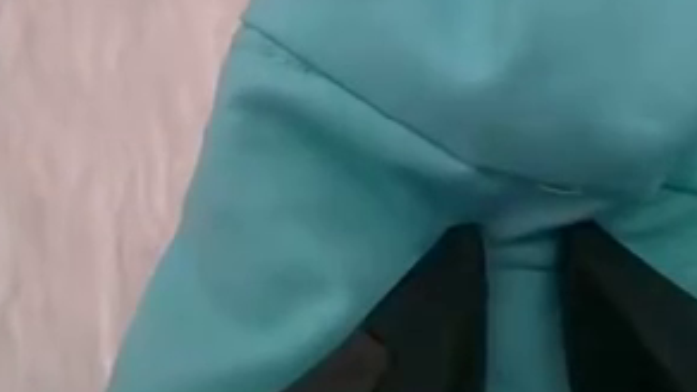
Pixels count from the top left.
Range to the point at (461, 352)? A rough figure will do.
about 3 inches
Which sits in front relative to the camera, the point at (624, 383) or the point at (404, 68)?
the point at (624, 383)
What depth does the camera see the point at (323, 268) at? A rough figure will do.
about 4 inches
